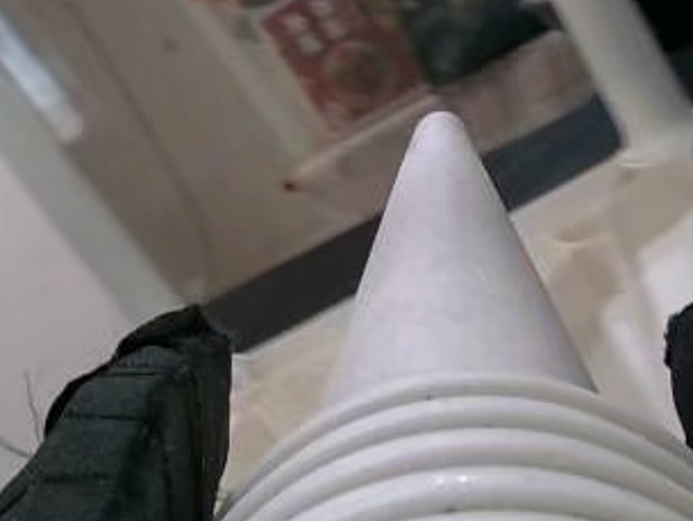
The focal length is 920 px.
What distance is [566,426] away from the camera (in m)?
0.067

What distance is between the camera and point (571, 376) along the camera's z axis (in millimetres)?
93

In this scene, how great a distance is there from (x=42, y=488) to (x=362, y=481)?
0.079 ft

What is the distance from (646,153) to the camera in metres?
0.516

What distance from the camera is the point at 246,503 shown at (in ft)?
0.233

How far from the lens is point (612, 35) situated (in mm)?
500

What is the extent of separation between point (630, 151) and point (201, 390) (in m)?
0.475

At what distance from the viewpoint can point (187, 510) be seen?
80 mm

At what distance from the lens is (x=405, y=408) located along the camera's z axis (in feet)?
0.226

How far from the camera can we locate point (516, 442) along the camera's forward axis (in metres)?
0.064

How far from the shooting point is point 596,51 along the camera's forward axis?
50.9 cm

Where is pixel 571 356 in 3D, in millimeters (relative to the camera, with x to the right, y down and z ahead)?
(25, 11, 102)

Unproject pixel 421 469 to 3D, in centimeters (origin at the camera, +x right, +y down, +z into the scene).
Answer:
(0.5, 1.5, 6.4)

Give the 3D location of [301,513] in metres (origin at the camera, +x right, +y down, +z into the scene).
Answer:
(-0.003, 0.018, 0.065)
